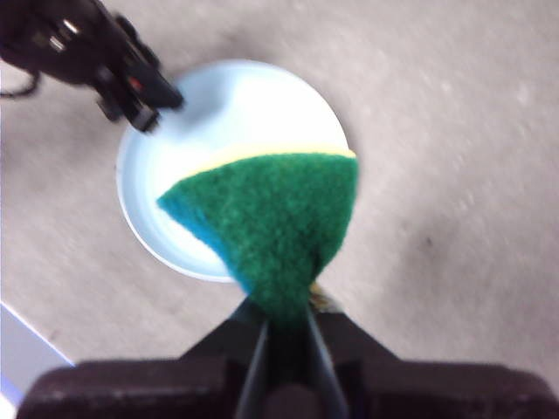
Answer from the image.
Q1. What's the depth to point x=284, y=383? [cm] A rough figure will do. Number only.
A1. 10

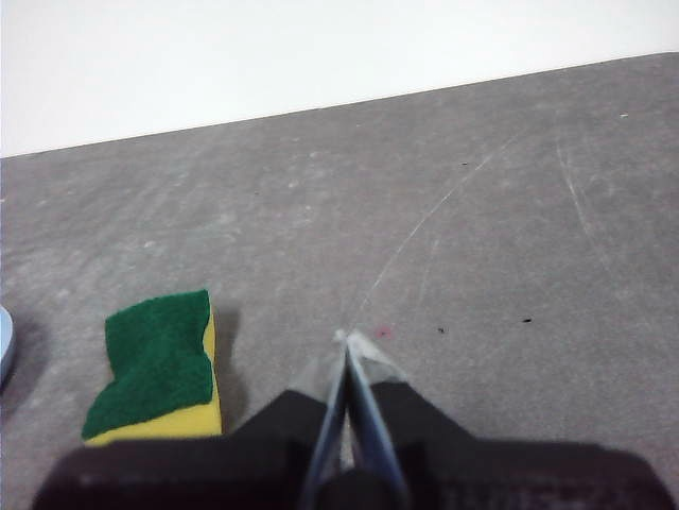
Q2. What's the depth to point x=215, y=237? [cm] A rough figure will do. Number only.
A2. 45

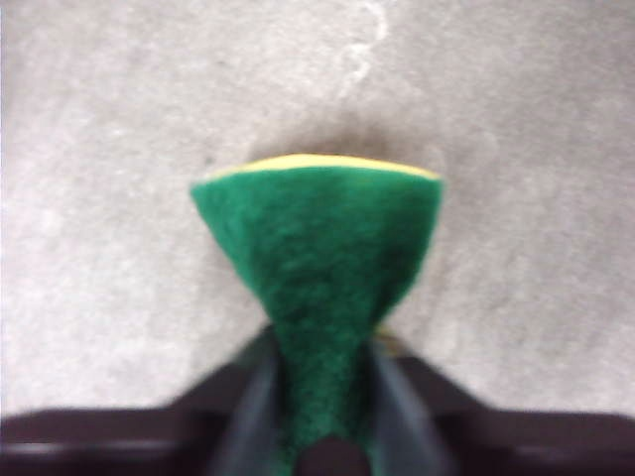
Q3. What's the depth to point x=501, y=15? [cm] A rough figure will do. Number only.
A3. 13

